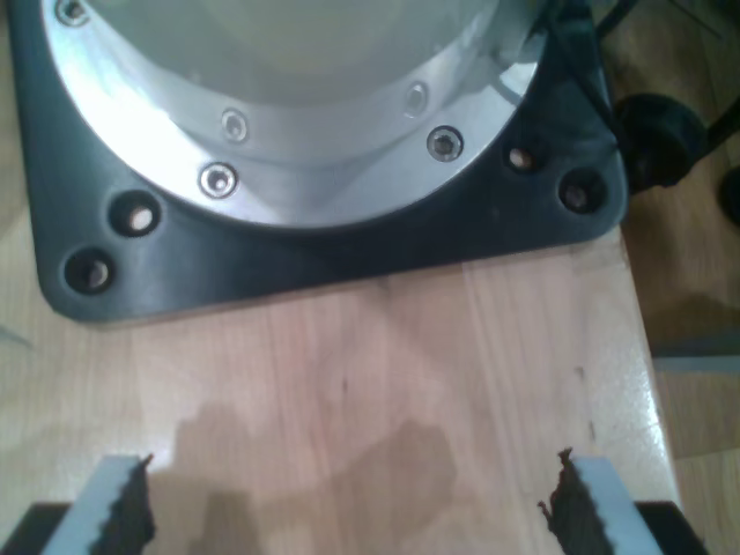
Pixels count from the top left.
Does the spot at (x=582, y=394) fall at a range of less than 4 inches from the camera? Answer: nope
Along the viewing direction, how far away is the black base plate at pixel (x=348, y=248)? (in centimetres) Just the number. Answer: 17.6
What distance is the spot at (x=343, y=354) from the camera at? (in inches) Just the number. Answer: 7.0
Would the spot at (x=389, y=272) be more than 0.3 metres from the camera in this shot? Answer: nope
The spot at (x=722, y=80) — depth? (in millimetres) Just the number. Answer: 1033
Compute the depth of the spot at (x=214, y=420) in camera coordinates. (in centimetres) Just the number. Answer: 17.5
